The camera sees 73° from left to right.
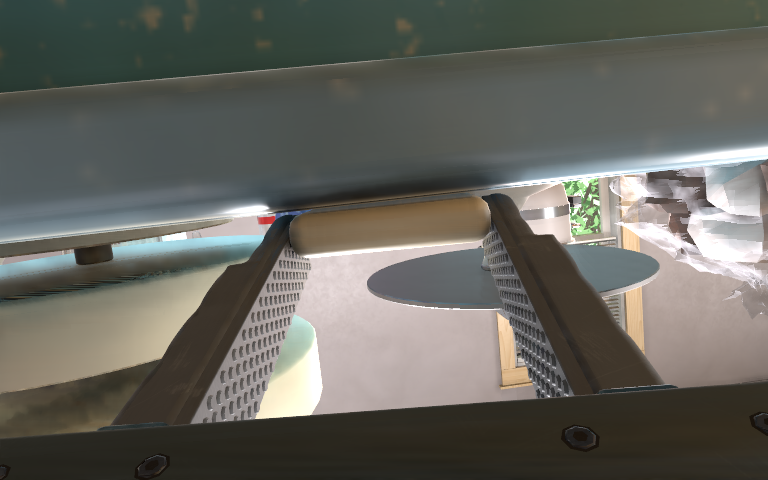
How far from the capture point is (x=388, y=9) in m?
0.256

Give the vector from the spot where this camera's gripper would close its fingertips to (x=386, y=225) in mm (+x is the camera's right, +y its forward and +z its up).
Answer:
(-3, -34, 2)

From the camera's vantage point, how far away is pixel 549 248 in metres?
0.148

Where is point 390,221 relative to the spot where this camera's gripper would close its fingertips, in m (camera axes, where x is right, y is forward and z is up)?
(-0.002, -0.034, 0.003)

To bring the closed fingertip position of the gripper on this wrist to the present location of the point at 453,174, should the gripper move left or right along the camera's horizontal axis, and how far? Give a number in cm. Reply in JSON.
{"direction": "right", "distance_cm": 2.1}

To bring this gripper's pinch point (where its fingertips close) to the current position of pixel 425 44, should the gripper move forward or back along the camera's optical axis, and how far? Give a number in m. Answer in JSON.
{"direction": "forward", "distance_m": 0.051}

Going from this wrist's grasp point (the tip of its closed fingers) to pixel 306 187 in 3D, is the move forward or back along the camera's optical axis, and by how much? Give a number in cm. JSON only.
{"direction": "back", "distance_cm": 2.8}

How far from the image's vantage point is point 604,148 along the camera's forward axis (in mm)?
188

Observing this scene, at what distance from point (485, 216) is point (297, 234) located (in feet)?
0.209

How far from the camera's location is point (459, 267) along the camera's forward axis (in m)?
0.728

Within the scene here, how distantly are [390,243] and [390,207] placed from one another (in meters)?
0.012

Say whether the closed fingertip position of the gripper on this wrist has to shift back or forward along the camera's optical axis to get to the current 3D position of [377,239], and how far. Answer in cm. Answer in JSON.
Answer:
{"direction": "back", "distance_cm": 3.3}

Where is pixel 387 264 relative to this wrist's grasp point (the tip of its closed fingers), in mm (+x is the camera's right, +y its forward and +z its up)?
(16, 2733, -141)

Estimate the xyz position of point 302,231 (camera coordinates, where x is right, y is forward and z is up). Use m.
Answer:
(-0.028, 0.176, 0.003)

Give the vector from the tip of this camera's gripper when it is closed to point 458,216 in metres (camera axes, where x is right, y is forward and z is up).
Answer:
(0.021, -0.035, 0.005)

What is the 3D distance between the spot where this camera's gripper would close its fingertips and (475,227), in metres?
0.044

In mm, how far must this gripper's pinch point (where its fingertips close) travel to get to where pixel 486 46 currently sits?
119

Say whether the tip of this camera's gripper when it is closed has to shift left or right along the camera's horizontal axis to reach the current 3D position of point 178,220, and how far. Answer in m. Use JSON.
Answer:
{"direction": "left", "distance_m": 0.078}

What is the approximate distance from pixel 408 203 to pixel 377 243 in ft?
0.057

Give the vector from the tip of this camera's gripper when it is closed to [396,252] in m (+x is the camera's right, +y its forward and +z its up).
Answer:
(0.067, 2.730, -0.073)
